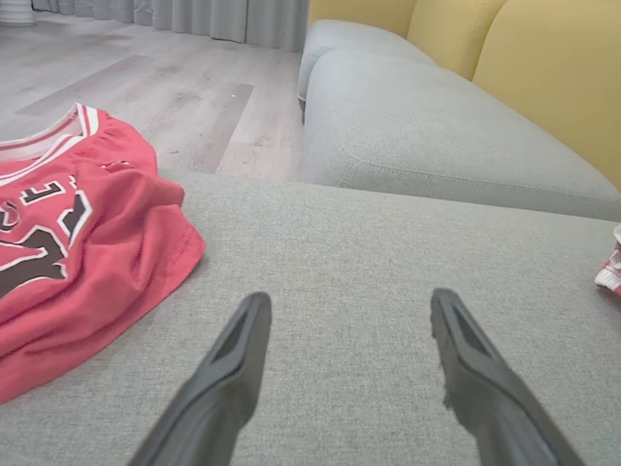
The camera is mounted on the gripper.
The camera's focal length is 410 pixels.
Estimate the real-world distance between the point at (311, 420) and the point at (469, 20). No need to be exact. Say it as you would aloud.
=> seventy-three inches
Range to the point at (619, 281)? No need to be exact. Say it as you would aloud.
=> eleven inches
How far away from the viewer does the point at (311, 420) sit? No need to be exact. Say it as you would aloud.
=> eight inches
